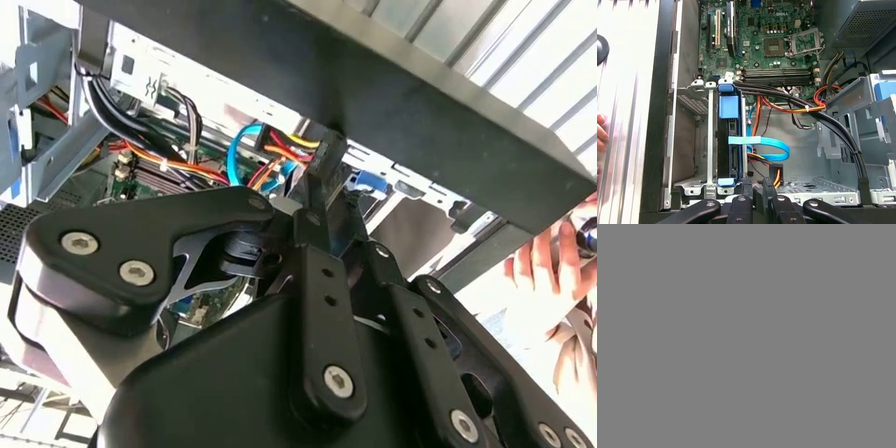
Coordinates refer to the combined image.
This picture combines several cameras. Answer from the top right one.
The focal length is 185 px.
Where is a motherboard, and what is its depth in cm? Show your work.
Position in the image: (779, 42)
Opposite edges: (699, 45), (821, 50)
Size in pixels = sqrt((821 - 699)**2 + (50 - 45)**2) = 122 px
True size ~ 25.1 cm
Depth = focal length * true size / size in pixels = 185 * 25.1 / 122 = 38.1 cm
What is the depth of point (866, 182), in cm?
18.2
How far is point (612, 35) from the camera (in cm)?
42.7
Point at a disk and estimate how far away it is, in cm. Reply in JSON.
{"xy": [727, 145], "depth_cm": 20.9}
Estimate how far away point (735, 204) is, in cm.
10.7
